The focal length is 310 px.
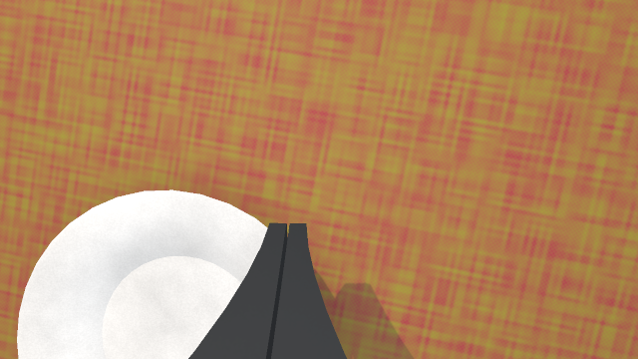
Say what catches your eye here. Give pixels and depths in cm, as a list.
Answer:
- plate [137,278]: 15.5 cm

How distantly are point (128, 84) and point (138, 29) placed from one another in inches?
1.08

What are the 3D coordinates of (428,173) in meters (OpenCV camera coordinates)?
(0.051, -0.003, 0.144)

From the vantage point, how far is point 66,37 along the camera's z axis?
0.16 meters

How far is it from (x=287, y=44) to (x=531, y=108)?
4.57 inches

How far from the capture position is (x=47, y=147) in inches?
6.31

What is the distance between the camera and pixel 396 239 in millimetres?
147

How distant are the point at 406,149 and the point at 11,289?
220mm

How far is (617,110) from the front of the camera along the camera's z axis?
13.6 cm

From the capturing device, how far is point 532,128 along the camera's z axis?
0.458 ft

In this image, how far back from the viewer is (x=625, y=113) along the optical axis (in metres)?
0.14

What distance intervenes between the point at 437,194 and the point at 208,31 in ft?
0.44

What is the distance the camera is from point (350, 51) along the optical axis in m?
0.14

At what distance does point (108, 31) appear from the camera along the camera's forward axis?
0.507 feet

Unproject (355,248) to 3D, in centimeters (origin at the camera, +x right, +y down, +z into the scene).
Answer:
(1.8, 3.4, 14.9)
